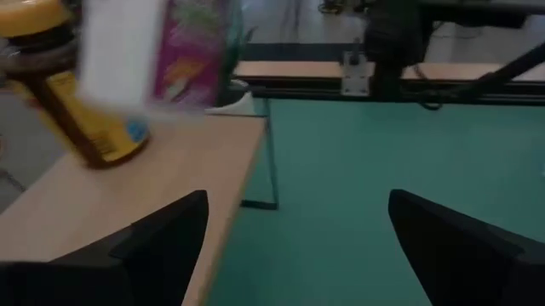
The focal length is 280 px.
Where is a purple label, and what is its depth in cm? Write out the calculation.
Pixel: (192, 48)
Edge pixels: (160, 46), (221, 57)
Span in the image = sqrt((221 - 160)**2 + (57 - 46)**2) = 62 px
Real span ~ 2.9 cm
Depth = focal length * real span / span in the image = 280 * 2.9 / 62 = 13.1 cm
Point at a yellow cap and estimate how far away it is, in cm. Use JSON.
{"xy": [29, 16], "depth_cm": 18.1}
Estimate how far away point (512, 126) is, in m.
0.44
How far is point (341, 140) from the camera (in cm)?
45.7
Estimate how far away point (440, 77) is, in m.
0.55
